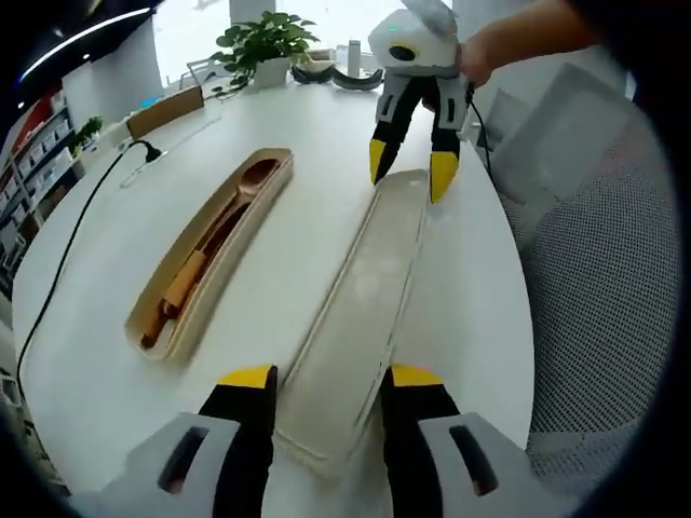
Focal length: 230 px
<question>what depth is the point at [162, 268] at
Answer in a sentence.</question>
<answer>From the lens, the point at [162, 268] is about 0.134m away.</answer>
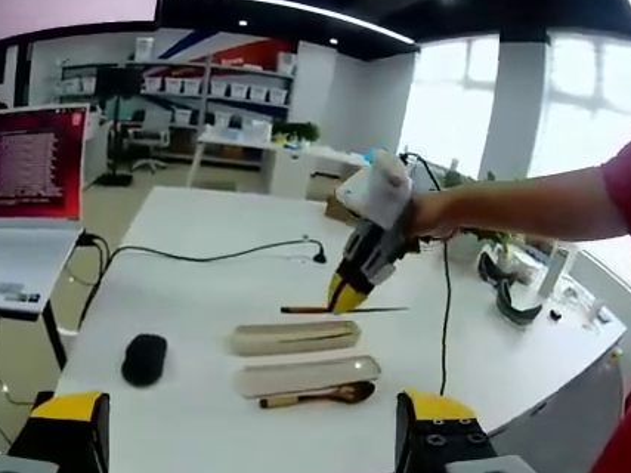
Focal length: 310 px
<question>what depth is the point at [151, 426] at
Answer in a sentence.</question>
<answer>From the lens, the point at [151, 426] is about 0.303m away.</answer>
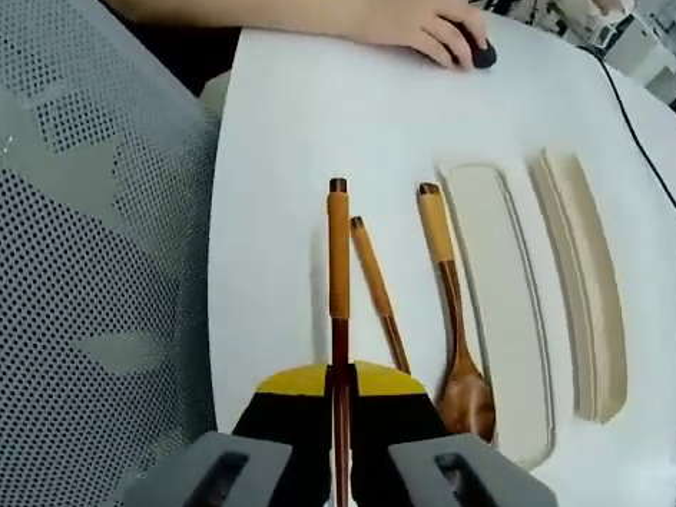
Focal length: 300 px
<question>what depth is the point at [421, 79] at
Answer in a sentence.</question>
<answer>From the lens, the point at [421, 79] is about 0.235m away.</answer>
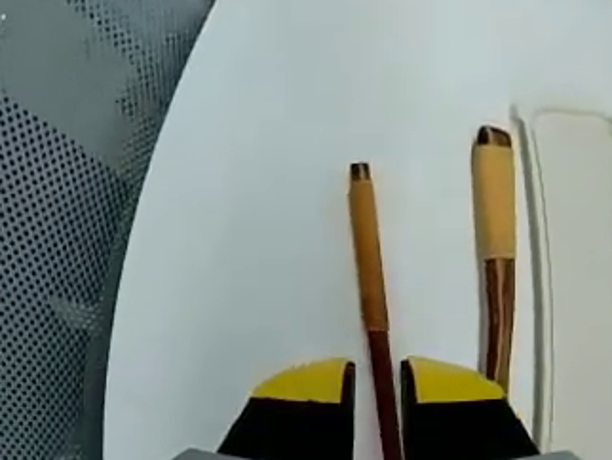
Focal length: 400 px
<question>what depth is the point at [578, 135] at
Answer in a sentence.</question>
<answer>From the lens, the point at [578, 135] is about 0.145m away.</answer>
